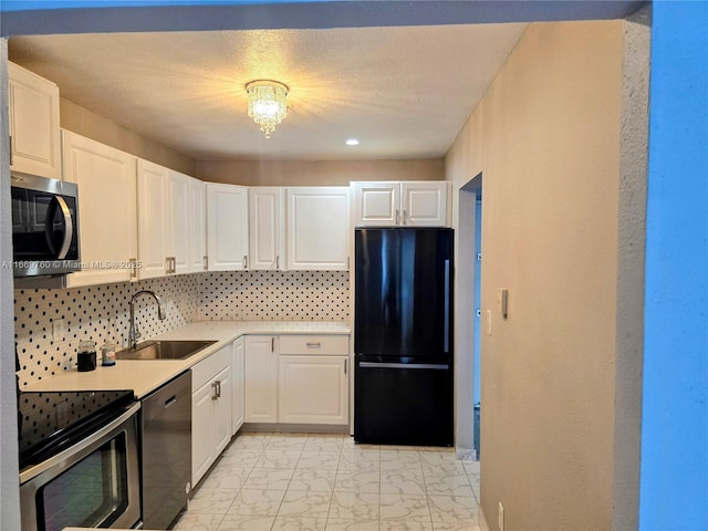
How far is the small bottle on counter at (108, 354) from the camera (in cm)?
239.1
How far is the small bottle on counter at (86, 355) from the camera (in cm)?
226.4
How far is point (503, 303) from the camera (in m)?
1.790
